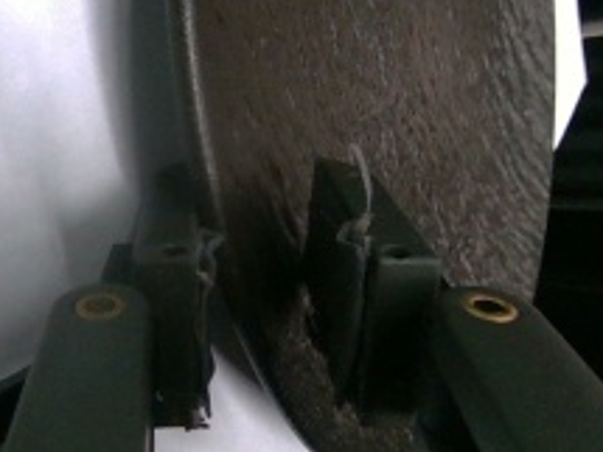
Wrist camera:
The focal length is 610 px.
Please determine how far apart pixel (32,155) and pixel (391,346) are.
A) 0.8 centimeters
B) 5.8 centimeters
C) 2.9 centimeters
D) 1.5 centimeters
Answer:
B
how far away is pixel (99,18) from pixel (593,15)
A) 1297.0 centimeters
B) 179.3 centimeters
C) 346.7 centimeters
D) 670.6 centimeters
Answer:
B
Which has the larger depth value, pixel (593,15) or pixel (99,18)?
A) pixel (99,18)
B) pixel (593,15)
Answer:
B
